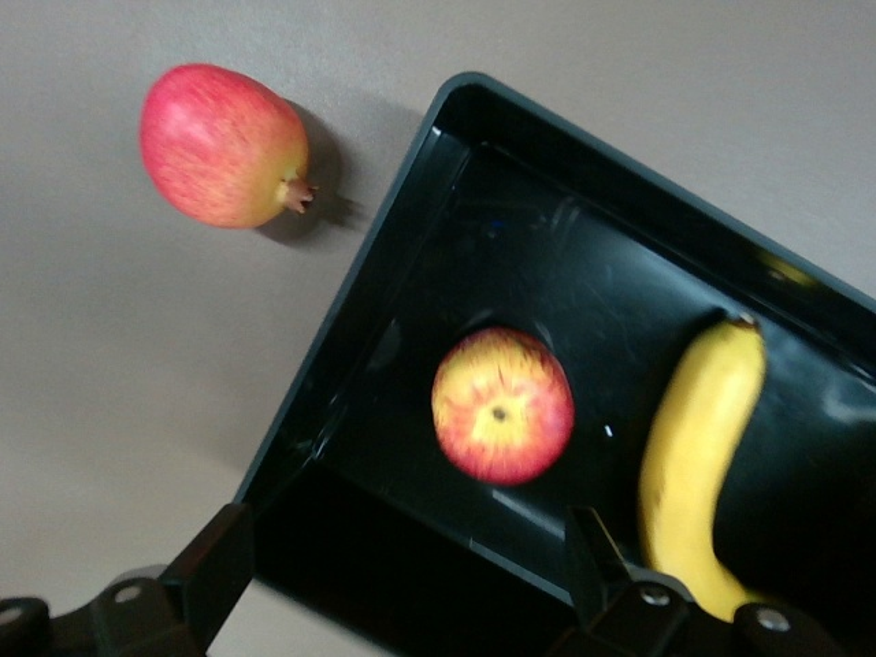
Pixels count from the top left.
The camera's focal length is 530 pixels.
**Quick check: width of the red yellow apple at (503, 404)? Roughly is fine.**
72 mm

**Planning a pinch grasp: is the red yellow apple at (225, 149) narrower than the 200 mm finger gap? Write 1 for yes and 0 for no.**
1

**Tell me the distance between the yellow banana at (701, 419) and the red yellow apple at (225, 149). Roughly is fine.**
262 mm

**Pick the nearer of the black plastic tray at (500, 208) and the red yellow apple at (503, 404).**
The red yellow apple

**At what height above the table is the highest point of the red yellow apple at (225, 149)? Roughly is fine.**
71 mm

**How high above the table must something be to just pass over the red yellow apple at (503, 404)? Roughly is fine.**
70 mm

